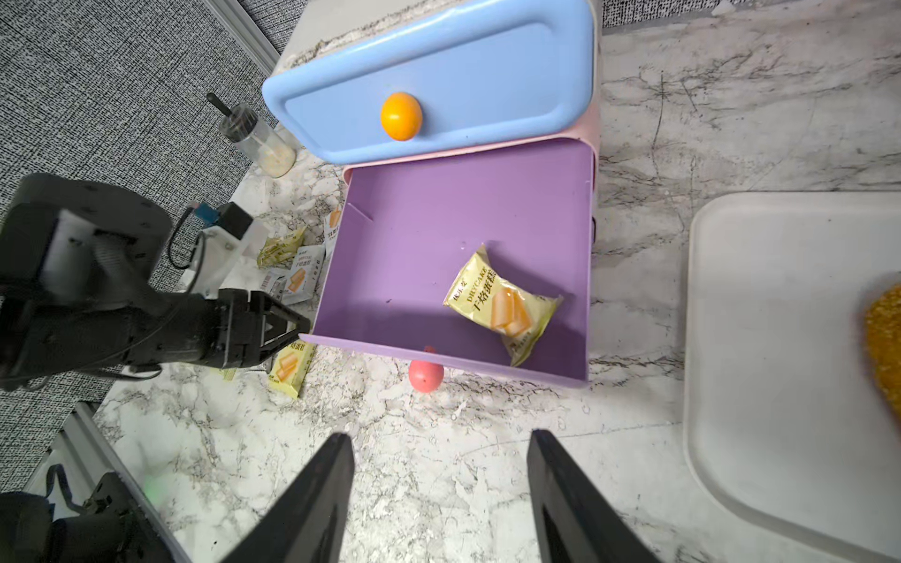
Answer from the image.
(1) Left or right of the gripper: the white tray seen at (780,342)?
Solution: Right for the white tray seen at (780,342).
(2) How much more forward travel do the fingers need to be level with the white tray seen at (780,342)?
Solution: 11.5 cm more.
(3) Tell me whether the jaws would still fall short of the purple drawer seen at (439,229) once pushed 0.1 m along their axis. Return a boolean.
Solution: true
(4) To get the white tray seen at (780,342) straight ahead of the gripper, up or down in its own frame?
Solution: The gripper should go down.
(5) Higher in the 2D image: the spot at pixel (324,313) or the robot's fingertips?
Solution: The spot at pixel (324,313) is higher in the 2D image.
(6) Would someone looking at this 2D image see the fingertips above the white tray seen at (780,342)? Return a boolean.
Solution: False.
